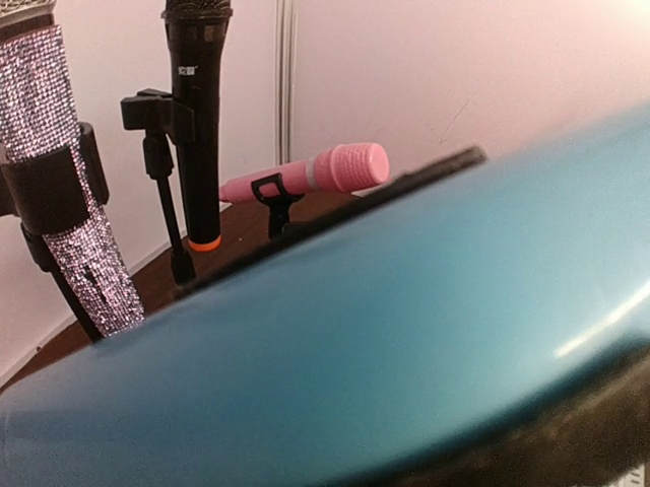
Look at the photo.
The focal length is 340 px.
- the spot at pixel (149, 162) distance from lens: 26 centimeters
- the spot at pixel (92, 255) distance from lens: 15 centimeters
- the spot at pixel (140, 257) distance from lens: 55 centimeters
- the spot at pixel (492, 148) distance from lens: 62 centimeters
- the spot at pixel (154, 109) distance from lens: 22 centimeters
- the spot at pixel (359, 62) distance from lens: 65 centimeters
